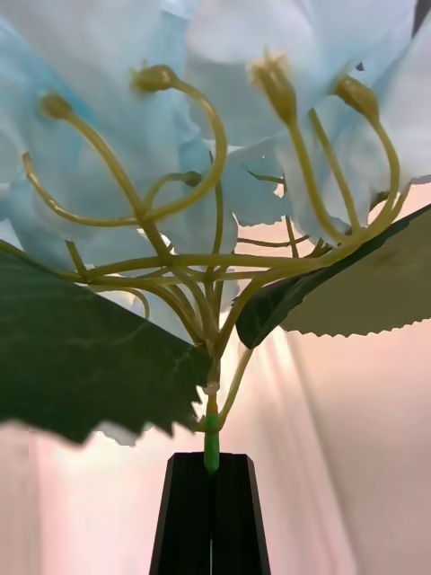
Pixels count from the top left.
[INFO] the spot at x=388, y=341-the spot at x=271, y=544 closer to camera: The spot at x=271, y=544
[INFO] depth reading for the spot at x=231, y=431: 33 centimetres
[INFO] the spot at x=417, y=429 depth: 32 centimetres
